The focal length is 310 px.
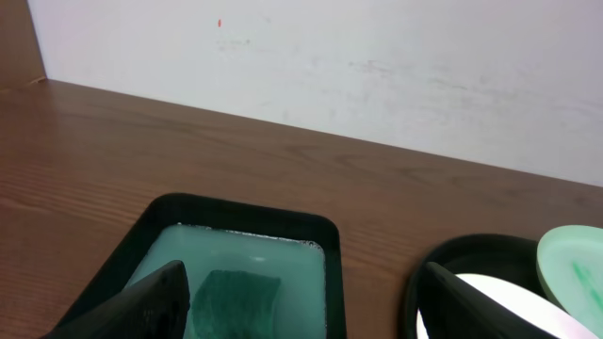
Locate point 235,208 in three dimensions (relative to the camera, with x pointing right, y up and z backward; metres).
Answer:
(-0.072, -0.040, -0.317)

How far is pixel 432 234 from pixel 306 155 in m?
0.23

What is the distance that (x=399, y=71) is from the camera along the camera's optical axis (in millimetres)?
539

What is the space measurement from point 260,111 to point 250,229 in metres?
0.33

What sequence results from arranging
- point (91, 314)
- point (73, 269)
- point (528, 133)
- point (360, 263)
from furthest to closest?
point (528, 133)
point (360, 263)
point (73, 269)
point (91, 314)

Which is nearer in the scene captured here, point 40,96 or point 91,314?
point 91,314

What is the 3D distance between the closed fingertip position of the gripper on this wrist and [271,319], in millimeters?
161

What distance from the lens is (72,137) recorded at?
1.458ft

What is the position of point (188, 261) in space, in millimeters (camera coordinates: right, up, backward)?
(-109, -86, -289)

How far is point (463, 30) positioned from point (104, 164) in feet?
1.90

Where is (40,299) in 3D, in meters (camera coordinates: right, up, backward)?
(-0.205, -0.101, -0.236)

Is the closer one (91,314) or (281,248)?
(91,314)

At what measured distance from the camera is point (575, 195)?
1.860 feet

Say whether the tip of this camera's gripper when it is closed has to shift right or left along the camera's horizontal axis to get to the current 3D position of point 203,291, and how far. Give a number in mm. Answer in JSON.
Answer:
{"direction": "left", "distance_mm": 79}

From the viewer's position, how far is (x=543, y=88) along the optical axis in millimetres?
535

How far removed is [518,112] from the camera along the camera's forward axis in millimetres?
560

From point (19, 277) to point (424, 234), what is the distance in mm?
415

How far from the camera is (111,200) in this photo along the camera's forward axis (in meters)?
0.35

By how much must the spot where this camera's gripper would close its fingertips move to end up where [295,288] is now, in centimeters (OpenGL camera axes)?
(-0.7, -7.6, -18.7)

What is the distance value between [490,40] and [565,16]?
0.11 meters

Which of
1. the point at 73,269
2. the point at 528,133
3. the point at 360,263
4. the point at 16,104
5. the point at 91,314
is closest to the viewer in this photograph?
the point at 91,314

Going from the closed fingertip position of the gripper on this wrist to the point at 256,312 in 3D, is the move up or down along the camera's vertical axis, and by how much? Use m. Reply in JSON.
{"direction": "down", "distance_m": 0.075}

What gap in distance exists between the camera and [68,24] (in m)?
0.55

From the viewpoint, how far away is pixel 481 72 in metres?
0.53

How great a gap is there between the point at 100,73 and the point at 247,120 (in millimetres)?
300

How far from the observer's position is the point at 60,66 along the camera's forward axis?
59.0 centimetres

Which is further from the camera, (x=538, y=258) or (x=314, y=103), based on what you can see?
(x=314, y=103)
